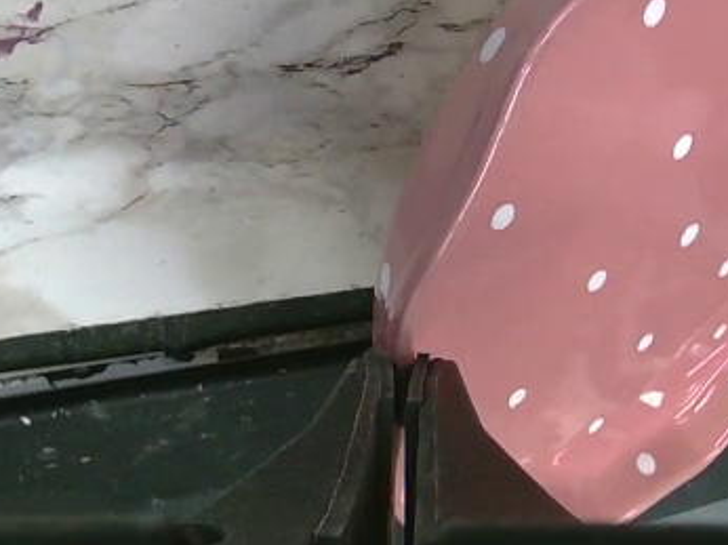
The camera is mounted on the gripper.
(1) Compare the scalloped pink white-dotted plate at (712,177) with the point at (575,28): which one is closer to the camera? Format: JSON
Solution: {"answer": "point at (575,28)"}
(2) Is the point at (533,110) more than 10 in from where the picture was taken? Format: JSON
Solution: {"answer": false}
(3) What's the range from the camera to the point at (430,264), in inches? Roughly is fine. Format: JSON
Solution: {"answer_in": 6}
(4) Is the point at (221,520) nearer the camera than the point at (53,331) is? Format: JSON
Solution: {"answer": true}
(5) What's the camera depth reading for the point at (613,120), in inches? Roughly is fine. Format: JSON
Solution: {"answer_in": 6}
